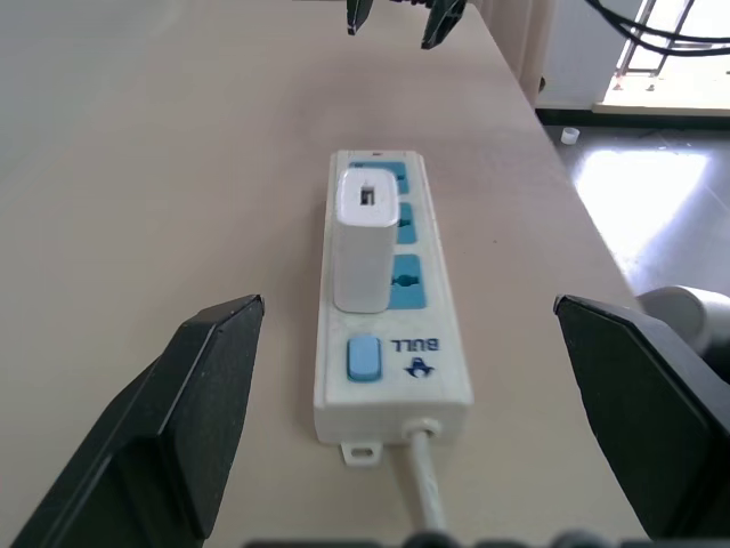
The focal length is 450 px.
Q: I want to know how far the point at <154, 472> is from the camera.
A: 61 mm
Q: I want to know how far the point at <313, 122> is from the camera.
A: 360 mm
Q: I want to know how far the point at <334, 397> is from the camera.
A: 158 mm
